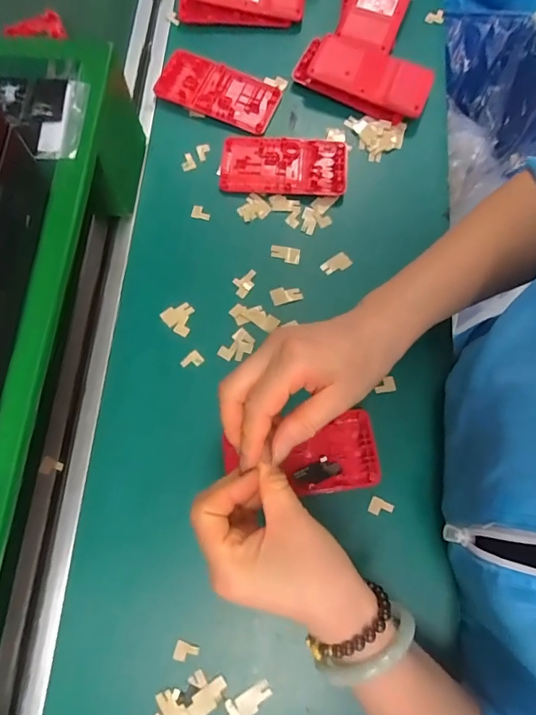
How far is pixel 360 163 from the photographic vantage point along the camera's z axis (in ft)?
1.506

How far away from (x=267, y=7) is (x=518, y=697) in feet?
2.045

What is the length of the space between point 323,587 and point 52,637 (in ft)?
0.744

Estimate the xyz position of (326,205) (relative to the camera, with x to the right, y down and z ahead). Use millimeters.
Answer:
(57, -148, 446)

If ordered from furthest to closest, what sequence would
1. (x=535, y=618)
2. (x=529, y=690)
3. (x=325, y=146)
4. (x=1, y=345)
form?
(x=325, y=146) > (x=1, y=345) > (x=529, y=690) > (x=535, y=618)

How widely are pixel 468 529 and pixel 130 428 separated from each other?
1.867 ft

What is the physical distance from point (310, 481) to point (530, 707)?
0.603 ft

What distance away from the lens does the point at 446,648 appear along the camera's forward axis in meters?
0.342

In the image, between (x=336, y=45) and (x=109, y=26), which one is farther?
(x=109, y=26)

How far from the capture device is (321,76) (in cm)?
45.7

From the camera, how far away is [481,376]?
30.6cm

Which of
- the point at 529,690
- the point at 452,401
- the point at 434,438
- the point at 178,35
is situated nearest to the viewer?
the point at 529,690

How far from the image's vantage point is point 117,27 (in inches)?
23.76

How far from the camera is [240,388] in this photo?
272 mm

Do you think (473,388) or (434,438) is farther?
(434,438)

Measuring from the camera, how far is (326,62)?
1.501 feet

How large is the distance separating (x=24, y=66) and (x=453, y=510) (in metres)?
0.460

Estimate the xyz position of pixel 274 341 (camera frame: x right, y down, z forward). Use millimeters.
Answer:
(4, -10, 269)

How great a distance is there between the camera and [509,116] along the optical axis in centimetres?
73.7

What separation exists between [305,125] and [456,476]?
38.2 cm

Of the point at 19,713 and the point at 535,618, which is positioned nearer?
the point at 535,618

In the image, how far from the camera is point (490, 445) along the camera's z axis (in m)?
0.285

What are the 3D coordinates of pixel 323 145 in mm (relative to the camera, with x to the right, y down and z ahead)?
(55, -210, 452)
